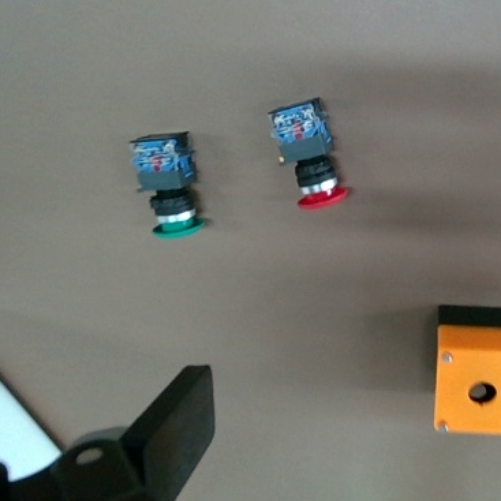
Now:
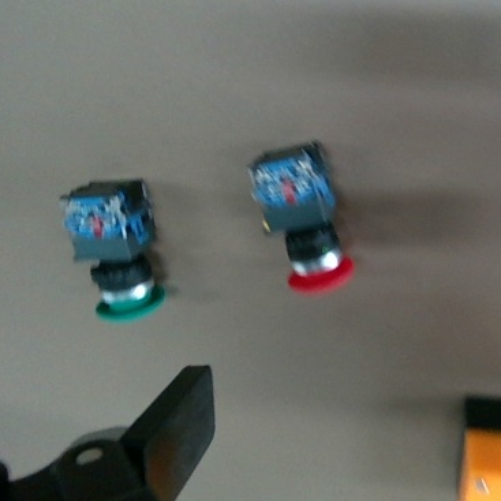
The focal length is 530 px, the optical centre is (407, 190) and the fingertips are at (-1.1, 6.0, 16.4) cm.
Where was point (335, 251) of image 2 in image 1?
[332, 179]
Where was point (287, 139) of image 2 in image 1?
[297, 98]
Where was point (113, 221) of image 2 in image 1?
[169, 158]
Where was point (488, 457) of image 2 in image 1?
[454, 339]
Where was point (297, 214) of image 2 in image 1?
[303, 147]
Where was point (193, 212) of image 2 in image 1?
[225, 156]
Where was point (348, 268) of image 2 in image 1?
[343, 191]
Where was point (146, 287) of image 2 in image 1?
[190, 214]
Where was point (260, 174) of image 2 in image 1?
[277, 118]
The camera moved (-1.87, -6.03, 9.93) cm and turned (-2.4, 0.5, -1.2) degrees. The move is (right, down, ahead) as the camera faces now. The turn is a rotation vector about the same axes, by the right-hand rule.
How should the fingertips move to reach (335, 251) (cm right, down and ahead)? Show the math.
Match in image 1: (332, 179)
Lens distortion: small
Corrected for the turn = (332, 179) rotated by (2.4, -0.5, 1.2) degrees = (328, 155)
Shift in y = 155 - 251 = -96 px
Pixels from centre = 155 - 190 = -35 px
Depth = (focal length * move down - pixels from centre * move ahead) / shift = (530 * (-6.03) - (-35) * 9.93) / (-96) = (-3195.9 - (-347.55)) / (-96) = -2848.35 / (-96) = 29.7 cm
Right of the camera = (x - centre x) * depth / focal length = (335 - 407) * 29.7 / 530 = -4.0 cm
Down from the camera = (y - centre y) * depth / focal length = (251 - 190) * 29.7 / 530 = 3.4 cm
Offset = (right, down, depth) - fingertips = (-4.0, 3.4, 29.7) - (-1.1, 6.0, 16.4) = (-2.9, -2.6, 13.3) cm
Would the fingertips close on that exact spot? no
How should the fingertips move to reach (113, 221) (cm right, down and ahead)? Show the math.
Match in image 1: (169, 158)
Lens distortion: small
Corrected for the turn = (169, 158) rotated by (2.4, -0.5, 1.2) degrees = (164, 130)
Shift in y = 130 - 221 = -91 px
Pixels from centre = 130 - 190 = -60 px
Depth = (focal length * move down - pixels from centre * move ahead) / shift = (530 * (-6.03) - (-60) * 9.93) / (-91) = (-3195.9 - (-595.8)) / (-91) = -2600.1 / (-91) = 28.6 cm
Right of the camera = (x - centre x) * depth / focal length = (113 - 407) * 28.6 / 530 = -15.9 cm
Down from the camera = (y - centre y) * depth / focal length = (221 - 190) * 28.6 / 530 = 1.7 cm
Offset = (right, down, depth) - fingertips = (-15.9, 1.7, 28.6) - (-1.1, 6.0, 16.4) = (-14.8, -4.3, 12.2) cm
Would the fingertips close on that exact spot? no
